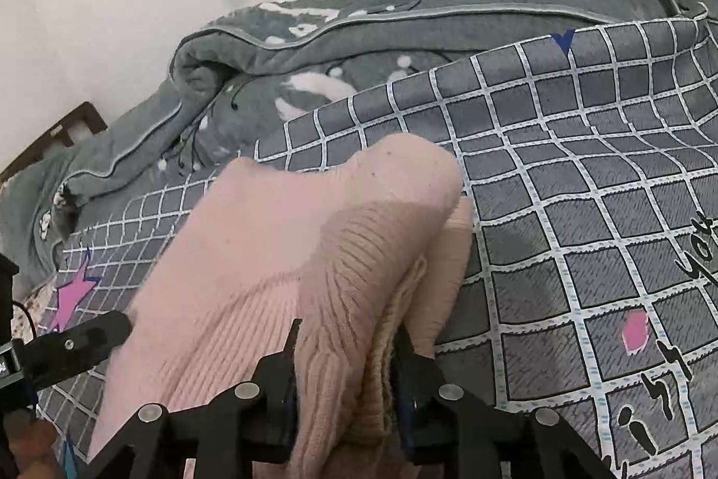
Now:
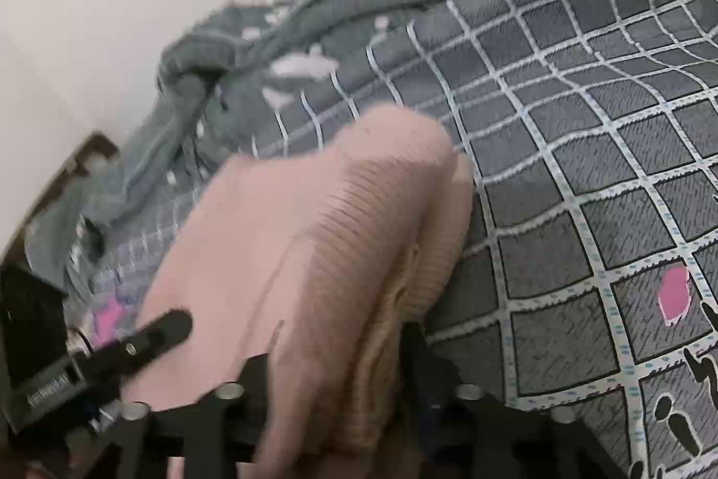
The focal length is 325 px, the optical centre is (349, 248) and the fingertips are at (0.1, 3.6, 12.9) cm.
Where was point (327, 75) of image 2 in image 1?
[344, 100]
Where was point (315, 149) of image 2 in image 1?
[318, 169]
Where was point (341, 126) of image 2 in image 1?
[350, 151]
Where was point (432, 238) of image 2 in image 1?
[437, 264]
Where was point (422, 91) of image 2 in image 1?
[430, 133]
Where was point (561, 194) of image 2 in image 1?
[549, 243]
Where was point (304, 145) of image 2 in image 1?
[306, 162]
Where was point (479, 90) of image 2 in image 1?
[484, 142]
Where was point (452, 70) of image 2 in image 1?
[461, 120]
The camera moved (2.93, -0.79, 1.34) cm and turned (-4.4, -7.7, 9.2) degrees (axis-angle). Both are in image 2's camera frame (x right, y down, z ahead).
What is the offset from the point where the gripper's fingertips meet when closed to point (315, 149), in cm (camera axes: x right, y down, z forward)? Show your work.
In image 1: (318, 169)
Lens distortion: small
Corrected for the turn = (318, 169) rotated by (4.4, 7.7, -9.2) degrees = (347, 145)
Disparity in x = 347 - 315 = 32 px
Pixels from centre = 347 - 349 = -2 px
Depth = (focal length · move right - pixels from centre · move ahead) / disparity = (325 · 2.93 - (-2) · 1.34) / 32 = (952.25 - (-2.68)) / 32 = 954.93 / 32 = 29.8 cm
Right of the camera ≈ -3.2 cm
Down from the camera ≈ -9.4 cm
From the fingertips = (right, down, depth) - fingertips = (-3.2, -9.4, 29.8) - (0.1, 3.6, 12.9) = (-3.3, -13.0, 16.9) cm
If I closed now, would that point be between the fingertips? no
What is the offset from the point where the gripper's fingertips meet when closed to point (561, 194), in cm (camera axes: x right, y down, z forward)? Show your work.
In image 1: (549, 243)
Lens distortion: significant, but it mostly cancels in the depth
Corrected for the turn = (549, 243) rotated by (4.4, 7.7, -9.2) degrees = (611, 177)
Disparity in x = 611 - 561 = 50 px
Pixels from centre = 611 - 349 = 262 px
Depth = (focal length · move right - pixels from centre · move ahead) / disparity = (325 · 2.93 - 262 · 1.34) / 50 = (952.25 - 351.08) / 50 = 601.17 / 50 = 12.0 cm
Right of the camera ≈ 9.4 cm
Down from the camera ≈ -2.4 cm
From the fingertips = (right, down, depth) - fingertips = (9.4, -2.4, 12.0) - (0.1, 3.6, 12.9) = (9.3, -6.0, -0.9) cm
If I closed now, would that point be between the fingertips? no
